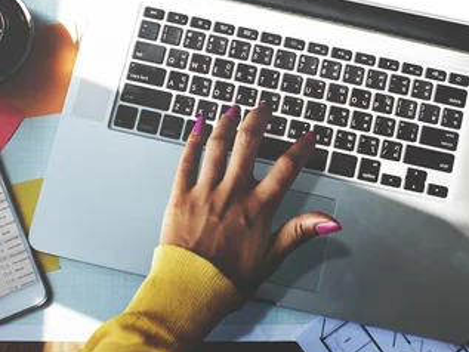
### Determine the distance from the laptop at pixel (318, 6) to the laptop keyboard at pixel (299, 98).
75 millimeters

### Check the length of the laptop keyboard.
267 millimeters

